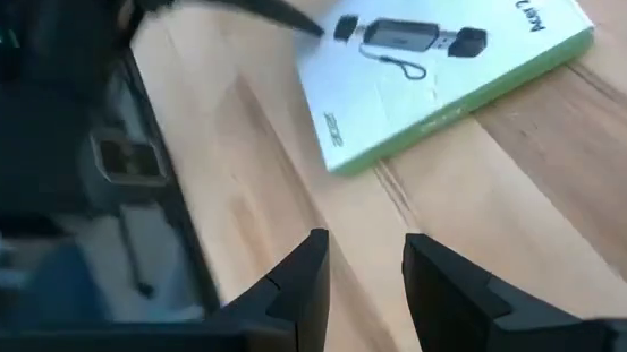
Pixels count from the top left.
Of the spot at pixel (585, 5) and the spot at pixel (349, 52), the more remote from the camera is the spot at pixel (349, 52).
Going straight from the spot at pixel (401, 237) to the spot at pixel (73, 242) covers 137.1 centimeters.
The spot at pixel (423, 303) sits 8.4 centimeters from the camera.
